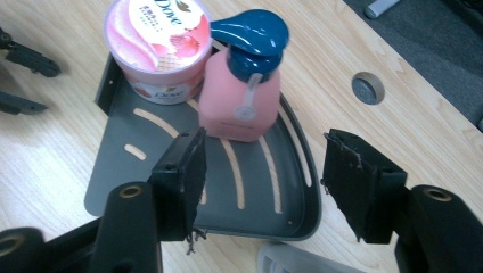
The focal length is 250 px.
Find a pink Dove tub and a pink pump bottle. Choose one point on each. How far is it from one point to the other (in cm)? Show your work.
Pink Dove tub: pixel (156, 30), depth ~ 21.9 cm
Pink pump bottle: pixel (240, 92), depth ~ 18.2 cm
Gap in the image plane ~ 9.8 cm
Depth gap = 21.9 - 18.2 = 3.7 cm
Total distance = sqrt(gap in the image plane**2 + depth gap**2) = sqrt(9.8**2 + 3.7**2) = 10.5 cm
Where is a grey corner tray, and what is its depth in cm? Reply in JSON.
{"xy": [260, 203], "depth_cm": 26.1}
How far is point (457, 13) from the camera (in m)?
1.284
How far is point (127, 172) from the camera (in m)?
0.248
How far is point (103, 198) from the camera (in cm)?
23.7
